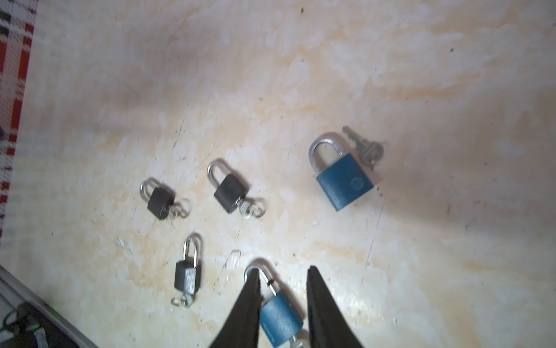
> A card covers exactly one half of the image, right or left. Which half must it be if the key at column 369, row 149 is showing?
Left
> If you cut the photo vertically between the key at column 369, row 149 and the black padlock at column 230, row 192, would the black padlock at column 230, row 192 be on the right-hand piece?
No
> For 'the gripper does not have the black padlock at column 230, row 192 on its ___ side' to be inaccurate in the camera view, which word goes in the blank, right or left?
Left
